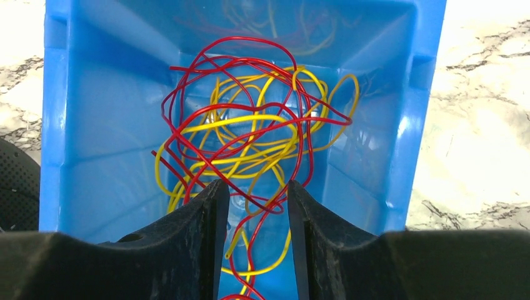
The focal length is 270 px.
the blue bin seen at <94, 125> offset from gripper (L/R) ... left 74 mm
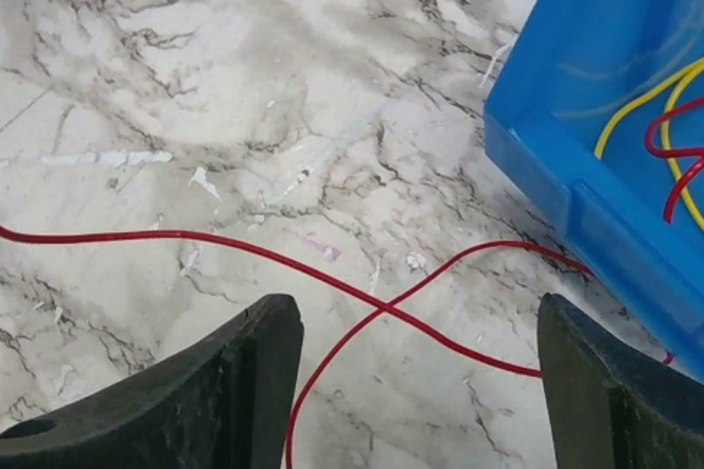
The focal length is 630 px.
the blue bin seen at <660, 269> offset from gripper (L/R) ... right 68 mm
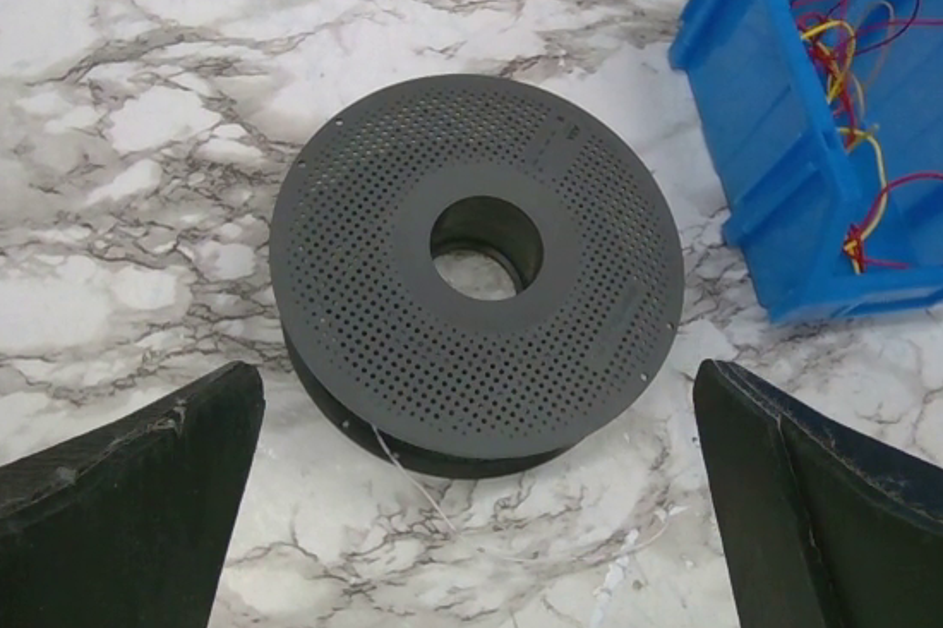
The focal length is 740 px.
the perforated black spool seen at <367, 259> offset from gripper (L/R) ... left 60 mm
